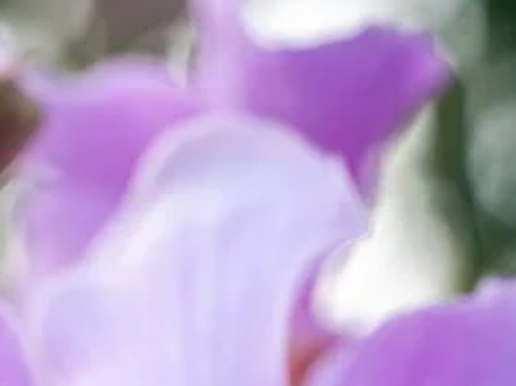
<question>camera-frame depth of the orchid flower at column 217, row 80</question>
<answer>approximately 26.0 cm</answer>
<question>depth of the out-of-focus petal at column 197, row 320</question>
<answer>approximately 24.3 cm</answer>
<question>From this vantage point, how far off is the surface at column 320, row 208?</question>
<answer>approximately 24.3 cm</answer>
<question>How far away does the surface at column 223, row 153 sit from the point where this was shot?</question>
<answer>approximately 24.7 cm</answer>
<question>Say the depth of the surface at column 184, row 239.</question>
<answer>approximately 24.4 cm</answer>
